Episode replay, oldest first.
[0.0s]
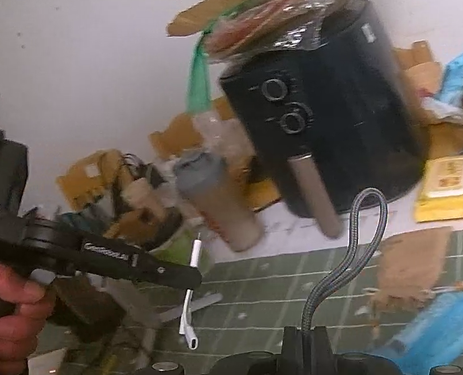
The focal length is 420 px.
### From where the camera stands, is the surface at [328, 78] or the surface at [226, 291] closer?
The surface at [328, 78]

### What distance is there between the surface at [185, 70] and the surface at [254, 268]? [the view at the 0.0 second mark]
Around 64.0 cm

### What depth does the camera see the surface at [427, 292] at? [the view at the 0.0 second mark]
Around 44.3 cm

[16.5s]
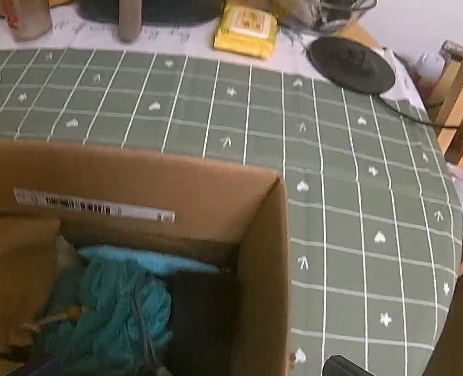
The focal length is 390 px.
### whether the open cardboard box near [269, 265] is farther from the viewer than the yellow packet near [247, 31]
No

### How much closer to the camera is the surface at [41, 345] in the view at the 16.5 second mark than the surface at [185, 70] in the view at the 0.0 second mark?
89.2 cm

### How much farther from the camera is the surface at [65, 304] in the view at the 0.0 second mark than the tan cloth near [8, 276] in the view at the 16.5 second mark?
49.4 cm

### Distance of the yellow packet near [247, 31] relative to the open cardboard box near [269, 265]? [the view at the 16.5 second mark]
Around 45.9 cm

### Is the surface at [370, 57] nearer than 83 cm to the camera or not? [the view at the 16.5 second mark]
Yes

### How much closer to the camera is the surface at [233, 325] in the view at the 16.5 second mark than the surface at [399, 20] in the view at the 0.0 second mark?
51.1 cm

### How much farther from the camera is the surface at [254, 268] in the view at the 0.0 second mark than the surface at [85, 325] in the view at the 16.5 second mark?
46.2 cm

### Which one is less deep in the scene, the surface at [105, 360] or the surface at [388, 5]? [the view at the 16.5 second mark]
The surface at [105, 360]

